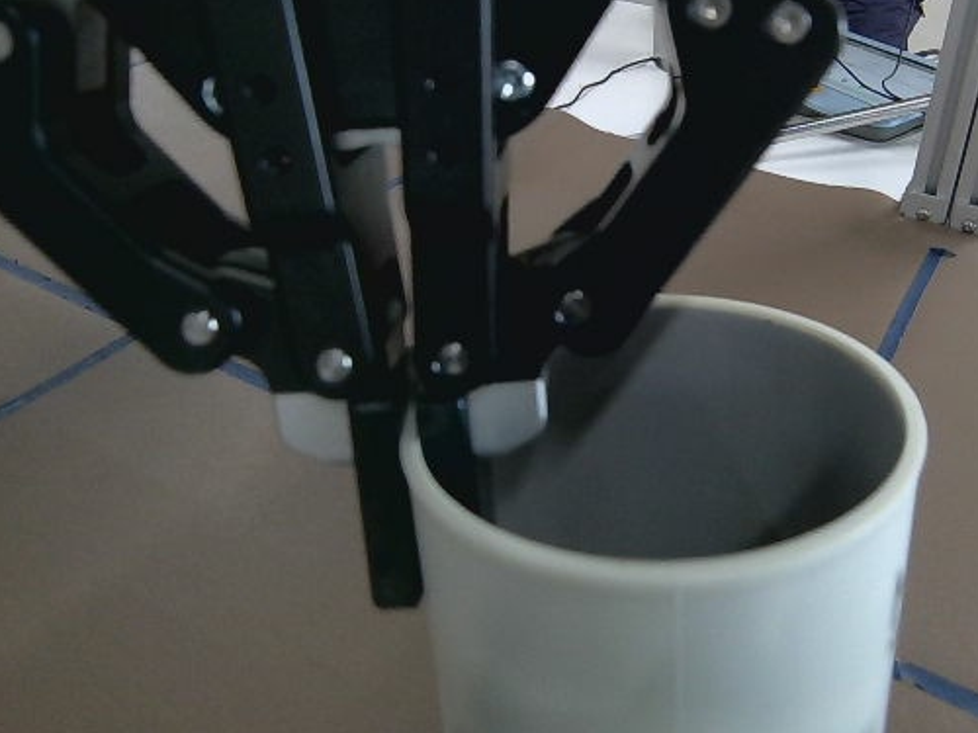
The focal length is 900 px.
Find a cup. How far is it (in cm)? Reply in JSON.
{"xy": [681, 571], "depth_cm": 9.8}
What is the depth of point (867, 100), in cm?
108.3
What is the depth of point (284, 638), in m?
0.372
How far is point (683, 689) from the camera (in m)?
0.104
